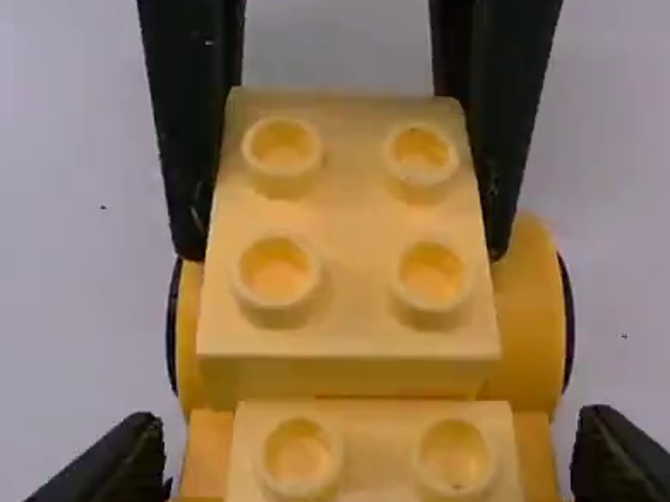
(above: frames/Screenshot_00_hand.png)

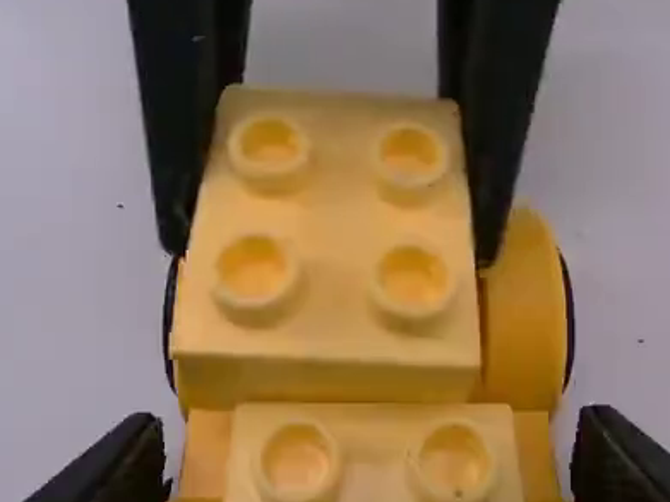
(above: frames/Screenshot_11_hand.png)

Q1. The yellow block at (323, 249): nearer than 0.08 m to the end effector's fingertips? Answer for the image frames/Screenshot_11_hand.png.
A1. yes

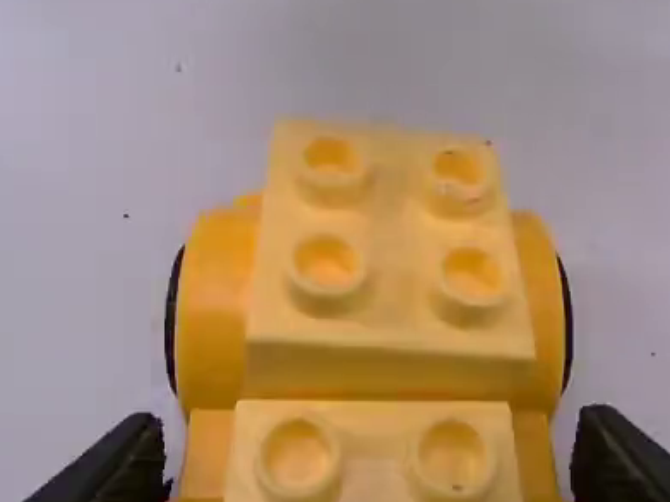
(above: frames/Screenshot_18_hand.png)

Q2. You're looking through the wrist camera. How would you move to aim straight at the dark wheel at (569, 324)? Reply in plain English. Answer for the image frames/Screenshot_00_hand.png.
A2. The sideways and vertical offset from the gripper's axis to the dark wheel at (569, 324) is 0.030 m right and 0.011 m up.

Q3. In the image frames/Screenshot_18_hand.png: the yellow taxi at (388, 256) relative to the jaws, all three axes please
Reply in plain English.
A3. Along the gripper's own axes, the yellow taxi at (388, 256) is offset from the fingertips by 0.001 m right, 0.030 m up and 0.002 m forward.

